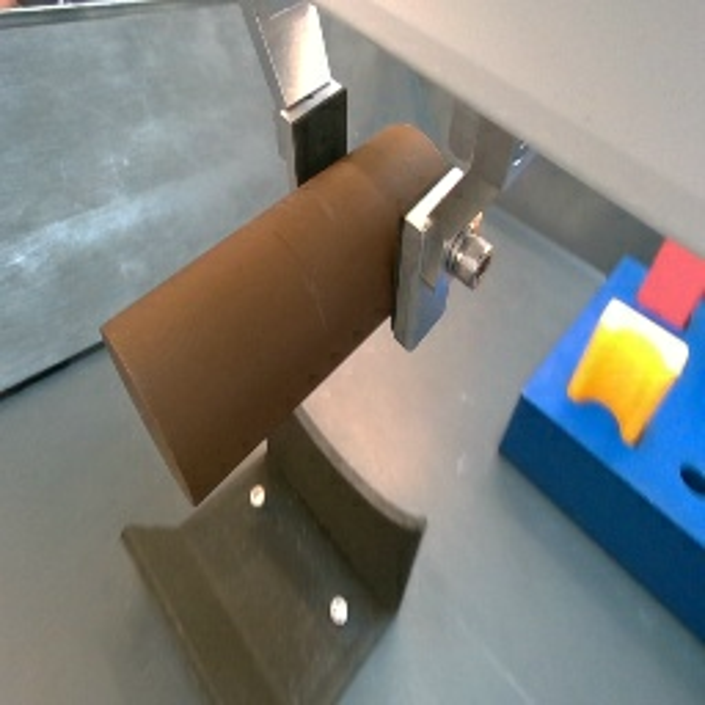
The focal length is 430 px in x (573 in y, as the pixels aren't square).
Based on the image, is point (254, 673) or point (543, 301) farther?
point (543, 301)

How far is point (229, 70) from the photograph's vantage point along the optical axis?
0.44 meters

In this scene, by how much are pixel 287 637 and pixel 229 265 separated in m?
0.18

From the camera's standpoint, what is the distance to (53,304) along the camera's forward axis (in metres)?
0.33

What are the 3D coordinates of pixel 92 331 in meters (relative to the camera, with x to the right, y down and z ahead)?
(-0.204, -0.013, 0.345)

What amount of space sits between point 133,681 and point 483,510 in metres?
0.23

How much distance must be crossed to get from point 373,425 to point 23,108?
1.098 feet

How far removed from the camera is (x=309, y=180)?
0.13m

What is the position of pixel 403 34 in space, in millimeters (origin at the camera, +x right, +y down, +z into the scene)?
(11, -45, 80)

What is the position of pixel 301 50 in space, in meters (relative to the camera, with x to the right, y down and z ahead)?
(-0.013, -0.069, 0.130)

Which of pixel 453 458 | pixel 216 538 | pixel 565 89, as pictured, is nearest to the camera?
pixel 565 89

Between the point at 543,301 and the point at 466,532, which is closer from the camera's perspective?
the point at 466,532

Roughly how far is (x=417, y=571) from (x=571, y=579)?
104 mm

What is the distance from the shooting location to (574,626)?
263 mm

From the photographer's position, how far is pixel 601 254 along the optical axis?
50.3 cm

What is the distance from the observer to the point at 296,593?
0.819ft

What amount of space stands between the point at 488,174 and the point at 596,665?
249 millimetres

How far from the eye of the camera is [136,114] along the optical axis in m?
0.39

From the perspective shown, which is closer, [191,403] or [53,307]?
[191,403]

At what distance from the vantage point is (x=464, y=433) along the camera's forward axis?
0.34 m

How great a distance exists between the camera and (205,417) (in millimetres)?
105

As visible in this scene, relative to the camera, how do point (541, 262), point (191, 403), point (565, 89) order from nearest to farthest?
point (565, 89) < point (191, 403) < point (541, 262)

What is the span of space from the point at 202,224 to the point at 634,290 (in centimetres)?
41.0
